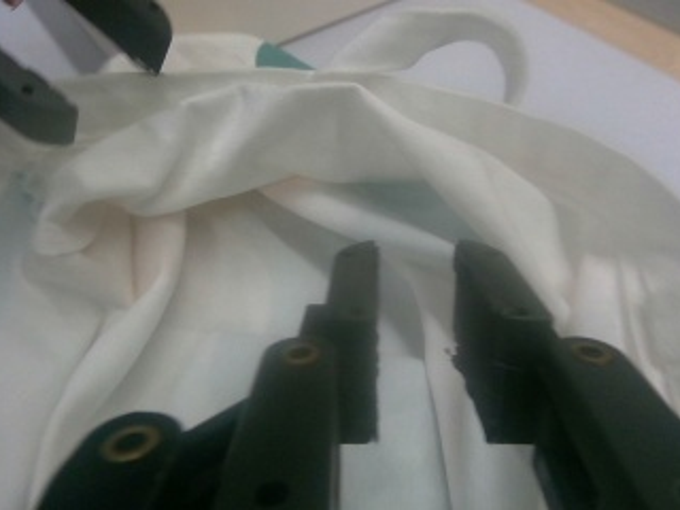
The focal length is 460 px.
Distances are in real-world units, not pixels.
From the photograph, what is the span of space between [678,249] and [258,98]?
153 mm

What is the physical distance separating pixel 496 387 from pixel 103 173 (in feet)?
0.51

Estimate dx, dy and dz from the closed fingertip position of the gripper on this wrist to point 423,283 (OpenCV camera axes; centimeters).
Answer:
(1.7, 0.5, 7.5)

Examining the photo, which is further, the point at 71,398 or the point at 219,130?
the point at 219,130

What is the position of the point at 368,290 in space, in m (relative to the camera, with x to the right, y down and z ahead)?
(0.006, 0.007, 0.090)

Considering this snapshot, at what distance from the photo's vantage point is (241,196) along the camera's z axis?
0.793ft

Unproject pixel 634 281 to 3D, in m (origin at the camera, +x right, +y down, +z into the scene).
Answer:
(0.095, 0.009, 0.142)

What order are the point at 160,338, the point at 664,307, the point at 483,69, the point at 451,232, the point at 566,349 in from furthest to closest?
the point at 483,69 > the point at 160,338 > the point at 451,232 > the point at 664,307 > the point at 566,349

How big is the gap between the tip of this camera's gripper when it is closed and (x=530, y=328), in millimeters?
40

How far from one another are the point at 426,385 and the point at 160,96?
15.0 centimetres

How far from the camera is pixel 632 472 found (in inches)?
1.86

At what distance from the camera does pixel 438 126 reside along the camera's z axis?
179 millimetres

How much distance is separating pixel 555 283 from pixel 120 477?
5.56 inches

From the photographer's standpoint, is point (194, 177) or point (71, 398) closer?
point (71, 398)

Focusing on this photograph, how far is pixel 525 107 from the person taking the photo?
294 millimetres

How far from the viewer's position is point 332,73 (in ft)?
0.58

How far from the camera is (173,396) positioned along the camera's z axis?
0.604 ft

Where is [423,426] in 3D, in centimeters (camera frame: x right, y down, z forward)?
(3.1, 6.3, 16.9)

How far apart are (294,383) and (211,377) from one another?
13.4cm

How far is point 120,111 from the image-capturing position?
0.592 ft

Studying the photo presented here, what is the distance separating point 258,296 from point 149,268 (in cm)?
4.6

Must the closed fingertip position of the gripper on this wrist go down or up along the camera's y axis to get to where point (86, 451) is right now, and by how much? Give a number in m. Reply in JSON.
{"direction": "down", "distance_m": 0.018}

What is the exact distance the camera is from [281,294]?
21.3 cm

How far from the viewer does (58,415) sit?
0.14m

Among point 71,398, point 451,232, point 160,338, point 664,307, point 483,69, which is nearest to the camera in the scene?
point 664,307

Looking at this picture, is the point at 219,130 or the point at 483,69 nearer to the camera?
the point at 219,130

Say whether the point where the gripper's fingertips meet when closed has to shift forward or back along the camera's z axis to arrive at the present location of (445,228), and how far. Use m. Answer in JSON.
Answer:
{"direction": "forward", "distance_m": 0.061}
